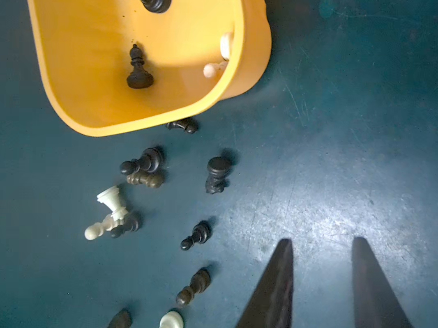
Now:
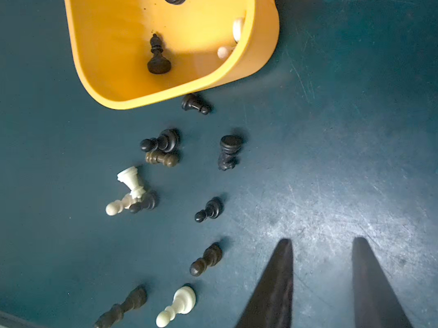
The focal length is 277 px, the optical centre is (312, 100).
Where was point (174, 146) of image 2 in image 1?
[158, 166]
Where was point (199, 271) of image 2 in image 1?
[186, 301]
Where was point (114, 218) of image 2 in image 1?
[94, 241]
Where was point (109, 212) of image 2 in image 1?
[88, 236]
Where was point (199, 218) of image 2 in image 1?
[185, 245]
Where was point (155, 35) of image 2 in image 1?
[135, 46]
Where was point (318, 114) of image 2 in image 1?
[313, 138]
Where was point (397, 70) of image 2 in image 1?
[399, 94]
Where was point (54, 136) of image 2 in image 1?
[27, 149]
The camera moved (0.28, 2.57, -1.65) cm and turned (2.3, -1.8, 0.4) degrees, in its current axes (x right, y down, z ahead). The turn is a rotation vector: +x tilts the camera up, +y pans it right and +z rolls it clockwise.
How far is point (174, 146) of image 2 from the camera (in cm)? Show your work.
In image 1: (158, 166)
Lens distortion: small
Corrected for the turn = (158, 166) rotated by (-2.3, 1.8, -0.4) degrees = (168, 178)
Parallax in y = 178 − 146 = 32 px
Pixels from centre = 178 − 100 = 78 px
Depth = (focal length × move down − pixels from centre × move ahead) ÷ parallax = (277 × 2.57 − 78 × (-1.65)) ÷ 32 = (711.89 − (-128.7)) ÷ 32 = 840.59 ÷ 32 = 26.3 cm
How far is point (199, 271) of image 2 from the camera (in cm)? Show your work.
In image 1: (186, 301)
Lens distortion: small, but non-square pixels can throw off triangulation
Depth ≈ 23.8 cm
